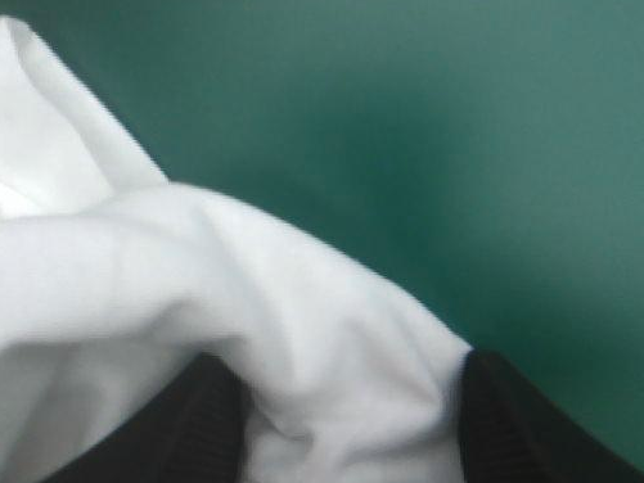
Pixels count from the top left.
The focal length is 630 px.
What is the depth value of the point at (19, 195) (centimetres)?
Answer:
12.1
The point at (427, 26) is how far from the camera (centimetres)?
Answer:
11.6
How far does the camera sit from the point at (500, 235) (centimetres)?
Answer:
12.1
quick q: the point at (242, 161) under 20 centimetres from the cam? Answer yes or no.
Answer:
Yes
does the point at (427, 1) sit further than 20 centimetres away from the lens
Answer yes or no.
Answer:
No
